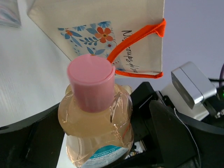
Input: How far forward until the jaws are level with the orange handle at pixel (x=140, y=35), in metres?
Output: about 0.163 m
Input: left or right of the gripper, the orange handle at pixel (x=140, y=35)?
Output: right
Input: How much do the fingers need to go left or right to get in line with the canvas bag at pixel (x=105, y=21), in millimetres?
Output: left 14 mm
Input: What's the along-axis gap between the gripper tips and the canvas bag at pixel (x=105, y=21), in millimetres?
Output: about 194 mm
